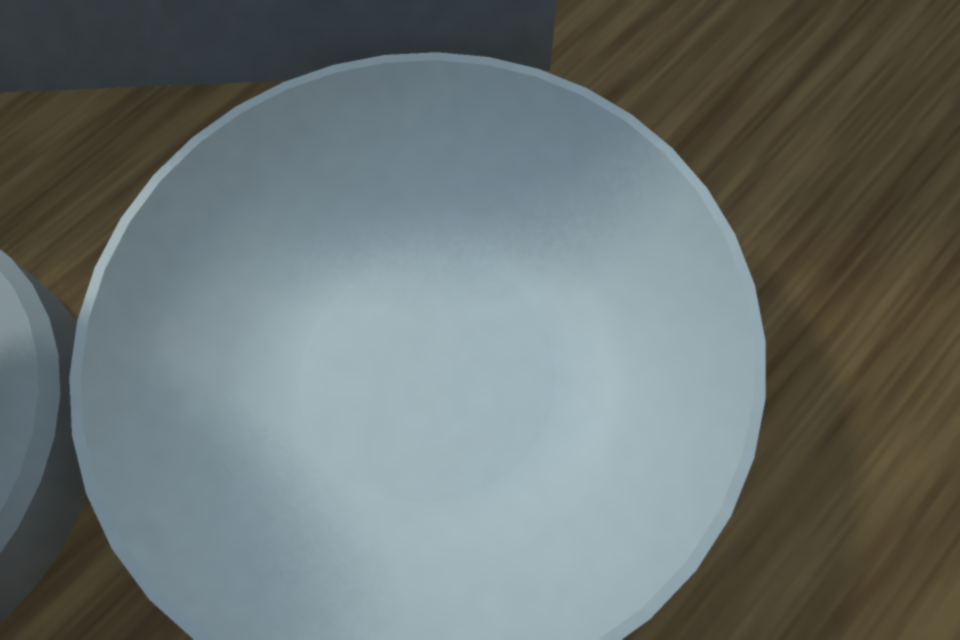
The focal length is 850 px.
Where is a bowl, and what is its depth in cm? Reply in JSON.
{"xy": [418, 363], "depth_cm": 26.4}
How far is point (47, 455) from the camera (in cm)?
22.7
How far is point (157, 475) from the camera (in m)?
0.231
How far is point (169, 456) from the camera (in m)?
0.236
